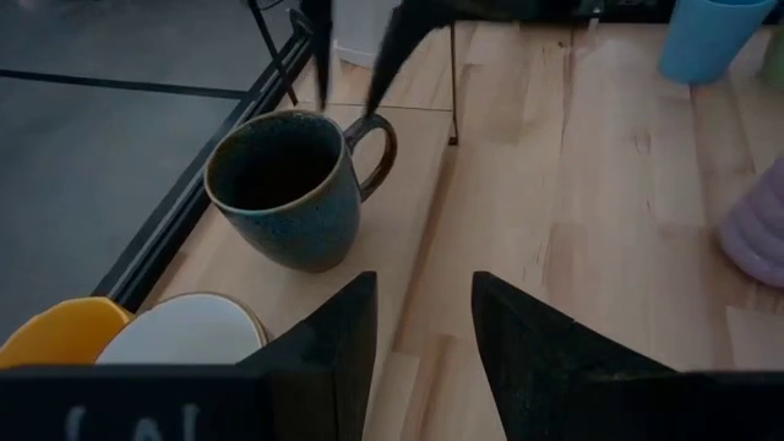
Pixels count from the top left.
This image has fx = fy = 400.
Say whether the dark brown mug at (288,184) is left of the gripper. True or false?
true

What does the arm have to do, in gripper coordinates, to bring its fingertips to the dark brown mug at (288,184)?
left by 9.9 cm, down by 2.6 cm, forward by 22.3 cm

